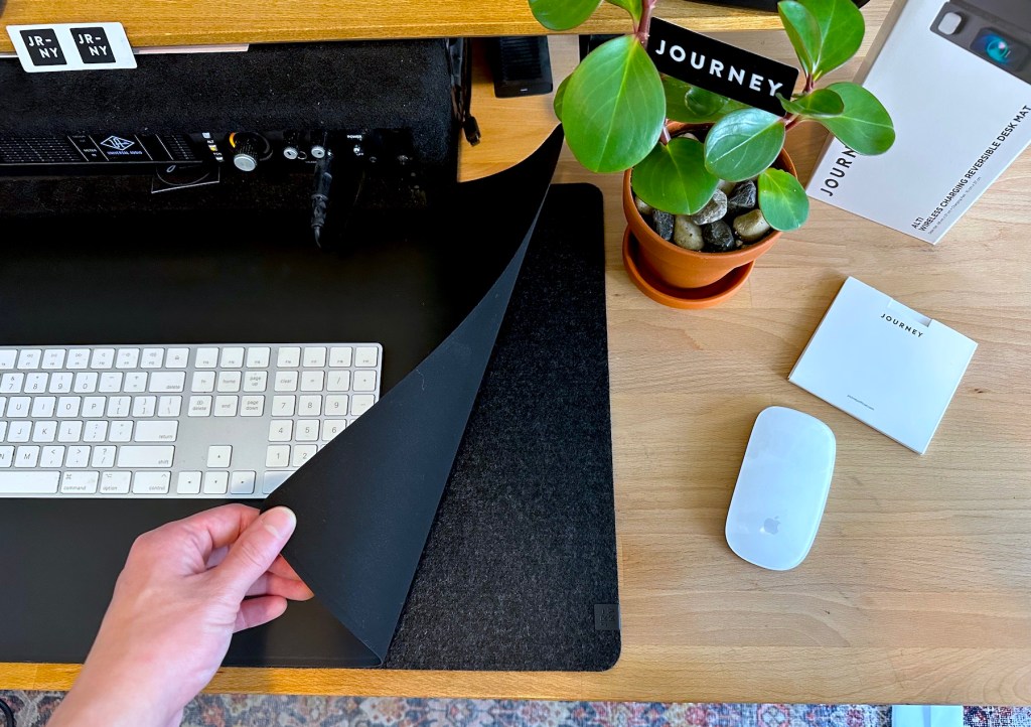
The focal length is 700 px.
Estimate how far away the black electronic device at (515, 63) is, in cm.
67.7
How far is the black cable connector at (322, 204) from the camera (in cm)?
58.5
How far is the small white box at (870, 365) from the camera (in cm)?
58.4
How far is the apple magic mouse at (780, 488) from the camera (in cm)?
54.9
